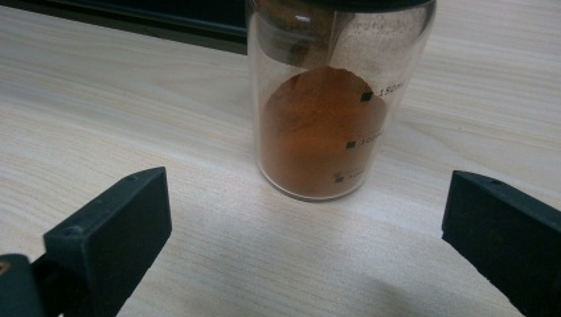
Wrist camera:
[request] Say which is nearer to the lens: the point at (20, 164) or the point at (216, 79).
(a) the point at (216, 79)
(b) the point at (20, 164)
[reply] b
[request] Along the viewing direction, how far away is the point at (245, 219)?
(a) 0.362 meters
(b) 0.076 meters
(c) 0.165 meters
[reply] c
[request] distance camera the point at (172, 128)
(a) 0.214 meters
(b) 0.109 meters
[reply] a
[request] Calculate the distance from the point at (172, 128) to the point at (64, 35).
(a) 0.409 meters
(b) 0.209 meters
[reply] b
[request] The point at (20, 164) and the point at (245, 219): distance?
(a) 0.156 meters
(b) 0.314 meters
[reply] a
[request] From the camera, how far is the point at (64, 35)?
(a) 0.073 meters
(b) 0.036 meters
(c) 0.150 meters
(d) 0.306 meters
[reply] d
[request] Camera distance of the point at (303, 56)?
(a) 0.109 meters
(b) 0.026 meters
(c) 0.054 meters
[reply] a
